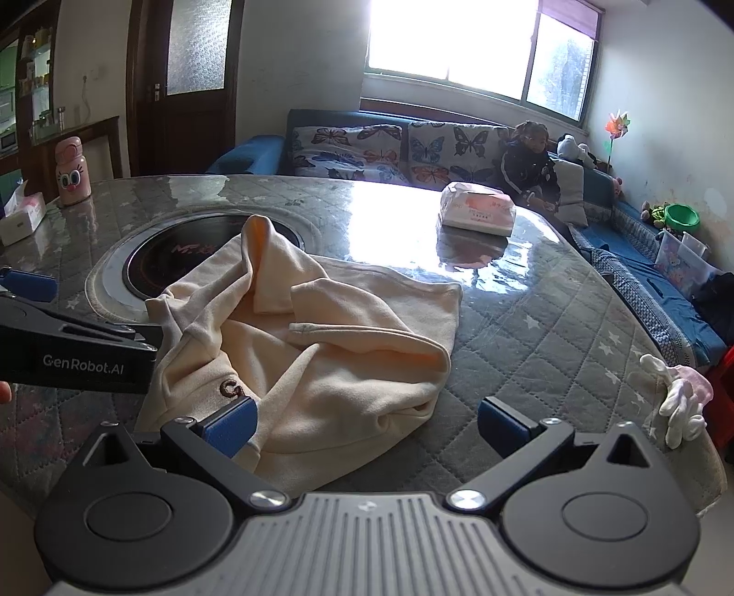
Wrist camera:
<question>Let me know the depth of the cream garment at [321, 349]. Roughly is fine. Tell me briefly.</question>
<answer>Around 249 millimetres.</answer>
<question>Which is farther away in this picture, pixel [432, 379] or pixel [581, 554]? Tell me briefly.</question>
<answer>Pixel [432, 379], I'd say.</answer>
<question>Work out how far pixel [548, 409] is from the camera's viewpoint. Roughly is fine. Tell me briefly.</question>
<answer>253 millimetres.</answer>
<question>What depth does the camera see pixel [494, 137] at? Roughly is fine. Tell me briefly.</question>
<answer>Estimated at 1714 millimetres.</answer>
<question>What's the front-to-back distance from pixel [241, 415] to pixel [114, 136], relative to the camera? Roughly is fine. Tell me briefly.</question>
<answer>1562 millimetres, approximately.</answer>
